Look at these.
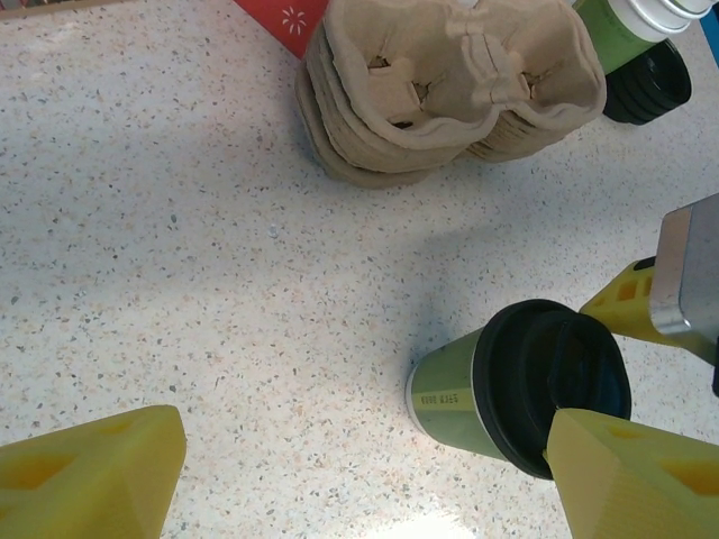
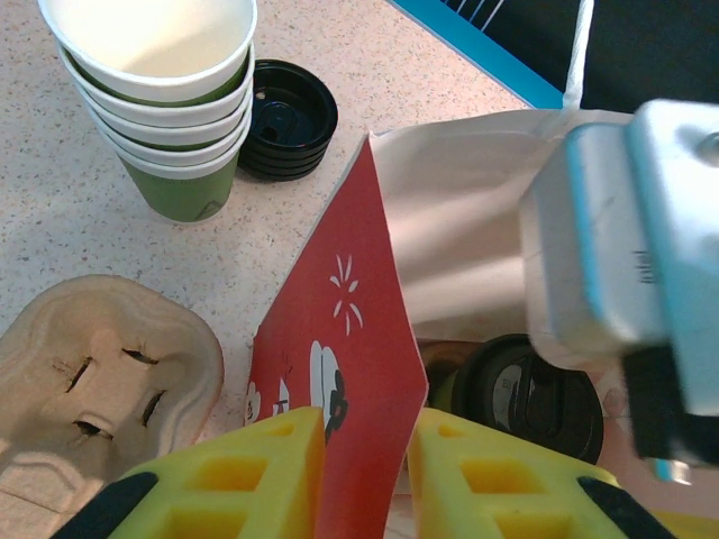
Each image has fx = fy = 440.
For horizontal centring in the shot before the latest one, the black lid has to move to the left.
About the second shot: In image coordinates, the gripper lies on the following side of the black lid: left.
